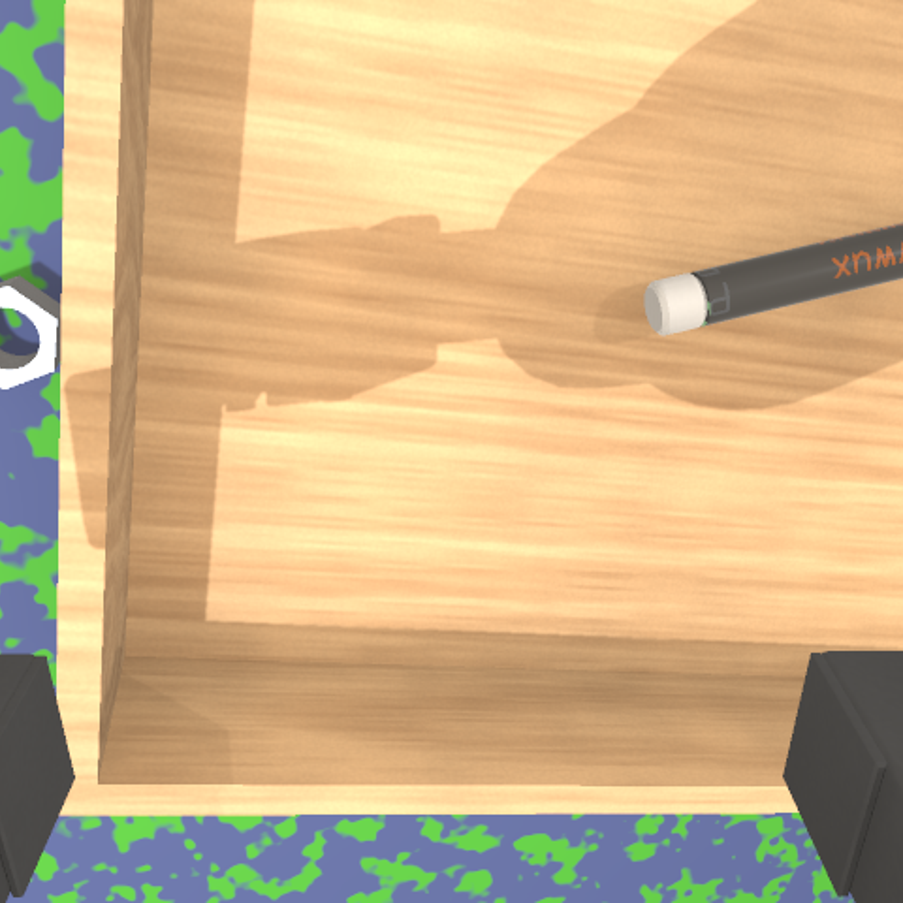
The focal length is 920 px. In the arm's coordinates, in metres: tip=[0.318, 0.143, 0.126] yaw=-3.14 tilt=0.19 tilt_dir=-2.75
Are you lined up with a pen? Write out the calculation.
Pen: pixel (847, 264)
Spot straight below the gripper: (352, 442)
Error right in the picture ≈ 0.093 m
Error up in the picture ≈ 0.033 m
Picture right, in the arm's axes = (cos(yaw), sin(yaw)) = (cos(-3.14), sin(-3.14)) = (-1.000, -0.002)
Picture up, in the arm's axes = (-sin(yaw), cos(yaw)) = (0.002, -1.000)
Move = error right × picture right + error up × picture up = 0.093 × (-1.000, -0.002) + 0.033 × (0.002, -1.000) = (-0.093, -0.033) m
New position = tip + move = (0.318, 0.143) + (-0.093, -0.033) = (0.225, 0.110) m
Length of the move = √((-0.093)² + (-0.033)²) = 0.099 m
Lined up (within 0.02 m)? 0.099 ≥ 0.02, so no
